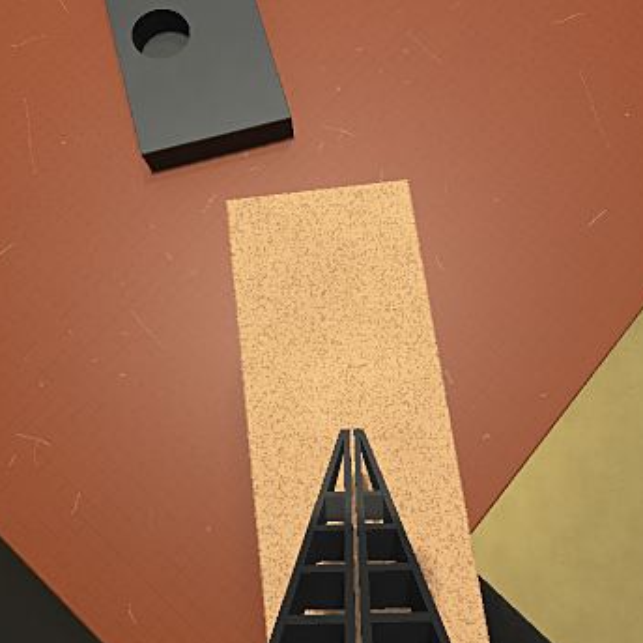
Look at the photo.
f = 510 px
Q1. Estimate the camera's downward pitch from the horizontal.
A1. 77 deg

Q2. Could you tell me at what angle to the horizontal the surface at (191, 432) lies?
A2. 0 deg

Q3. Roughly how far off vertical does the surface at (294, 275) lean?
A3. 90 deg

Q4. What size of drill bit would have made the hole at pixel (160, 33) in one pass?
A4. 1.6 in

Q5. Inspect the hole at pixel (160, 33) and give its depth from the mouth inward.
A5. 0.8 in

